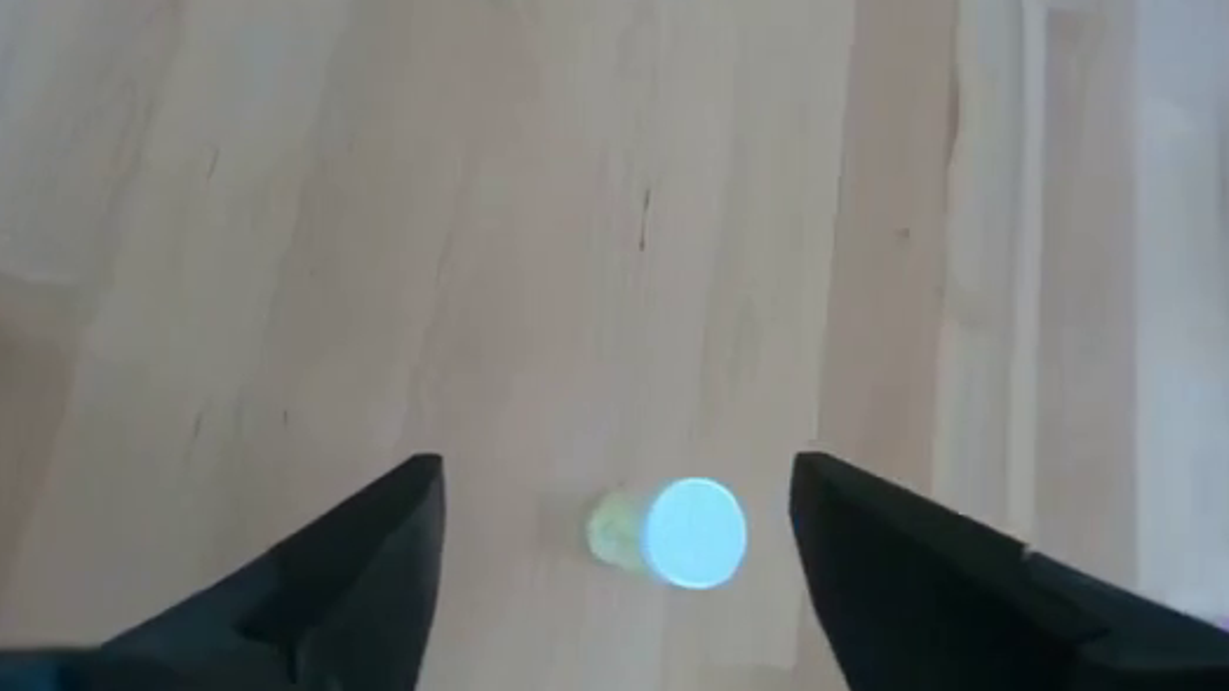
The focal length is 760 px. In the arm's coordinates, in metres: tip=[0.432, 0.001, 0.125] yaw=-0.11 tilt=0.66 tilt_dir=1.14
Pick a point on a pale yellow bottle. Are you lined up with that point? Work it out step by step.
Pale yellow bottle: at (668, 534)
Going straight down, the gripper lands at: (477, 530)
Gap right in the image ≈ 0.038 m
Gap up in the image ≈ -0.003 m
Image right, in the arm's axes = (cos(yaw), sin(yaw)) = (cos(-0.11), sin(-0.11)) = (0.994, -0.110)
Image up, in the arm's axes = (-sin(yaw), cos(yaw)) = (0.110, 0.994)
Move = gap right · image right + gap up · image up = 0.038 · (0.994, -0.110) + (-0.003) · (0.110, 0.994) = (0.037, -0.007) m
New position = tip + move = (0.432, 0.001) + (0.037, -0.007) = (0.469, -0.006) m
Length of the move = √(0.037² + (-0.007)²) = 0.038 m
Lined up (within 0.02 m)? 0.038 ≥ 0.02, so no
